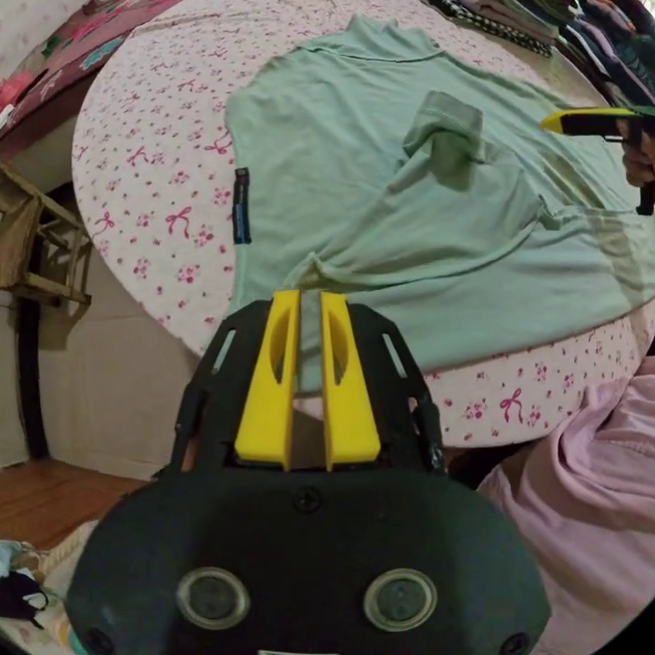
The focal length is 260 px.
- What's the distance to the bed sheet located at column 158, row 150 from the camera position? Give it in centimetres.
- Around 16.5 cm.
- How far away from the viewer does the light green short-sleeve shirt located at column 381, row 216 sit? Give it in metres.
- Roughly 0.164 m from the viewpoint.
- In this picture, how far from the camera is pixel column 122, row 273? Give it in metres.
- 0.154 m or so.
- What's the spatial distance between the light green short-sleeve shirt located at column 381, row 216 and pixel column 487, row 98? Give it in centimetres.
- I'd say 23.2 cm.
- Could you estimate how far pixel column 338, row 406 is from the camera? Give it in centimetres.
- 7.6 cm or so.
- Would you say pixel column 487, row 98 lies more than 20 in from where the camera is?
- Nope
